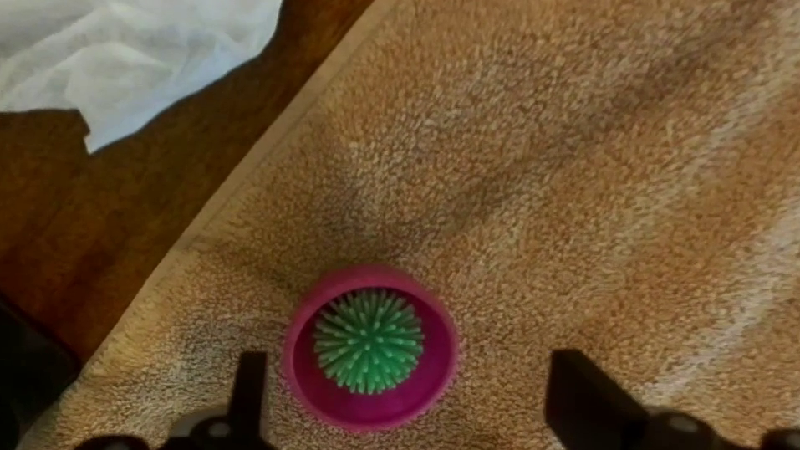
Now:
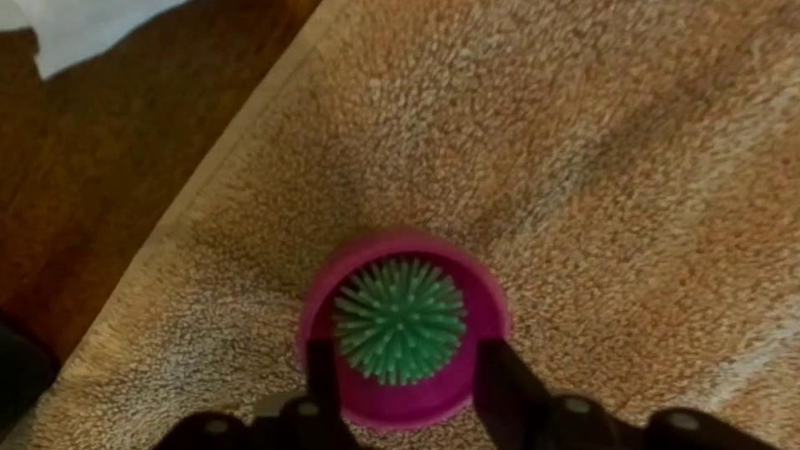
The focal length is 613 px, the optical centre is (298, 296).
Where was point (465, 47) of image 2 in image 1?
[428, 118]
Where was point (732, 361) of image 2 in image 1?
[655, 382]
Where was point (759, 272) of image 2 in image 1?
[677, 307]
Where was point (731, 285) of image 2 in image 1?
[653, 318]
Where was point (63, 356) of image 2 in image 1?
[84, 358]
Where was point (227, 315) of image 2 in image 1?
[226, 329]
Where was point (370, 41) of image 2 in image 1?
[350, 111]
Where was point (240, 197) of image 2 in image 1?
[239, 233]
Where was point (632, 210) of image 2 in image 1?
[569, 252]
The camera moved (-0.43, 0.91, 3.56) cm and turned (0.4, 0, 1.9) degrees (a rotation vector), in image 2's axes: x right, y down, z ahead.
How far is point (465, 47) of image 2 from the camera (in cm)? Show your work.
Match in image 1: (428, 118)
Lens distortion: small
With the camera's turn undone = (428, 118) rotated by (-0.4, 0, -1.9) degrees = (422, 118)
Disparity in y = 118 - 47 = 71 px
Pixels from centre = 118 - 296 = -178 px
Depth = (focal length * move down - pixels from centre * move ahead) / disparity = (613 * 0.91 - (-178) * 3.56) / 71 = (557.83 - (-633.68)) / 71 = 1191.51 / 71 = 16.8 cm
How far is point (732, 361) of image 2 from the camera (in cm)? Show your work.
Match in image 1: (655, 382)
Lens distortion: small
With the camera's turn undone = (655, 382) rotated by (-0.4, 0, -1.9) degrees = (658, 374)
Disparity in x = 658 - 732 = -74 px
Pixels from centre = 658 - 298 = 360 px
Depth = (focal length * move right - pixels from centre * move ahead) / disparity = (613 * (-0.43) - 360 * 3.56) / (-74) = (-263.59 - 1281.6) / (-74) = -1545.19 / (-74) = 20.9 cm
